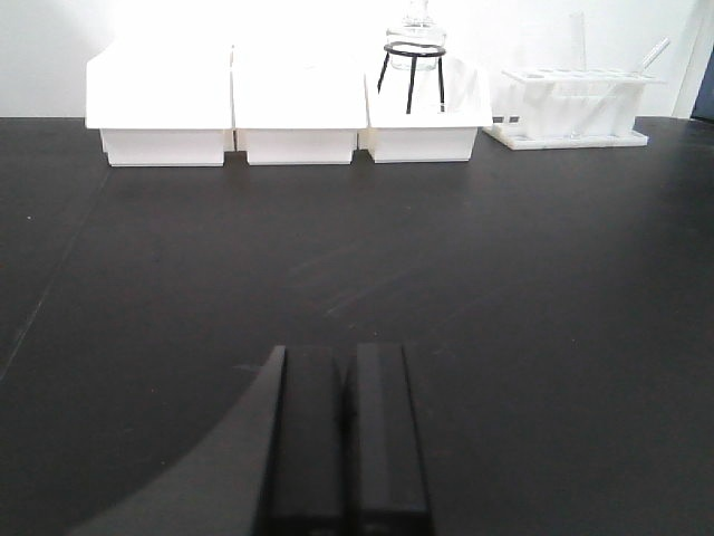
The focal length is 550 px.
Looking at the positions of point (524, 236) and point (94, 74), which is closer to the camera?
point (524, 236)

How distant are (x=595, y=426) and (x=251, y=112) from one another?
473 millimetres

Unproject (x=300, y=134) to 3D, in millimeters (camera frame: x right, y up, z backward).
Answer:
(-52, 132, -652)

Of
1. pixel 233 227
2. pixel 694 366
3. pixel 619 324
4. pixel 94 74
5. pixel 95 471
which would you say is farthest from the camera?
pixel 94 74

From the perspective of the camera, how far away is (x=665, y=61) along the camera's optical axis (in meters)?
0.92

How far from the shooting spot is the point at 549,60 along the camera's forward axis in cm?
88.2

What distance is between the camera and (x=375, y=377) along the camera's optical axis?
0.323 feet

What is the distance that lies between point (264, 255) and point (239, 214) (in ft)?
0.28

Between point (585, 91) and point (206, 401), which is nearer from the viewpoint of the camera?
point (206, 401)

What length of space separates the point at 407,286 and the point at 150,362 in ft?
0.67

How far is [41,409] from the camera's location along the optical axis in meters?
0.31

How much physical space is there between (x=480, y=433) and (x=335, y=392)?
0.804 feet

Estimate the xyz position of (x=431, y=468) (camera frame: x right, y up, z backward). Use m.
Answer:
(0.012, -0.031, -0.078)

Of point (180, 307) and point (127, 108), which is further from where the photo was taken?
point (127, 108)

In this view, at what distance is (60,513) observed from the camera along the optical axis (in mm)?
257

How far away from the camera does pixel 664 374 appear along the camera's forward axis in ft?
1.20

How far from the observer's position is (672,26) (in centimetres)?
89.0

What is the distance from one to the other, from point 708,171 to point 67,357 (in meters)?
0.77

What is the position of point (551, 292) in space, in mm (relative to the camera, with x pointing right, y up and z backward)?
(169, -38, -449)

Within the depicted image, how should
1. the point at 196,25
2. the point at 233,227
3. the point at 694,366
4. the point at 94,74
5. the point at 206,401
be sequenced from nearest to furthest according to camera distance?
the point at 206,401 < the point at 694,366 < the point at 233,227 < the point at 94,74 < the point at 196,25

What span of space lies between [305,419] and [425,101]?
0.70 meters

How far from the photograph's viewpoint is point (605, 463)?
0.30 metres

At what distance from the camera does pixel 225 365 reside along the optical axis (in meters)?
0.35
